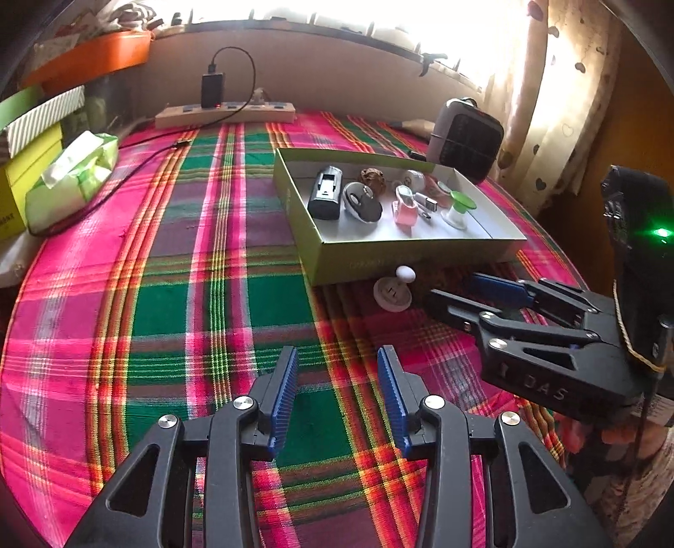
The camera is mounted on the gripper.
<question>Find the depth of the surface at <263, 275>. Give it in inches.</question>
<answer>Maybe 6.5 in.</answer>
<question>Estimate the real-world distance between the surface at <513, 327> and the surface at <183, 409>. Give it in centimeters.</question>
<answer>Roughly 16.4 cm.</answer>
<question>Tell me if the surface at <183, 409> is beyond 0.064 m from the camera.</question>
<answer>yes</answer>
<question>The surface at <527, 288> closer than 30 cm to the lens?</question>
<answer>yes</answer>
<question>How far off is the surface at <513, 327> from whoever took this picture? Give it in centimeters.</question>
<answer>Its depth is about 10.2 cm.</answer>
